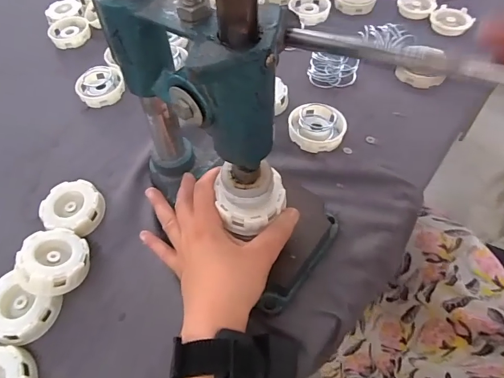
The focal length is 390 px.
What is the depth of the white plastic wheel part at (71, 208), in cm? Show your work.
Endpoints: (38, 208), (105, 208)
Actual size ~ 7.3 cm
Size in the image = 105 - 38 = 67 px
Distance = focal length * actual size / size in the image = 390 * 7.3 / 67 = 42.5 cm
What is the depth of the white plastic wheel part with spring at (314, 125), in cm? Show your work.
Endpoints: (288, 128), (347, 128)
Actual size ~ 7.1 cm
Size in the image = 347 - 288 = 59 px
Distance = focal length * actual size / size in the image = 390 * 7.1 / 59 = 46.9 cm
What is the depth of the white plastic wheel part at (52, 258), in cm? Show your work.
Endpoints: (15, 262), (90, 262)
Actual size ~ 7.2 cm
Size in the image = 90 - 15 = 75 px
Distance = focal length * actual size / size in the image = 390 * 7.2 / 75 = 37.4 cm
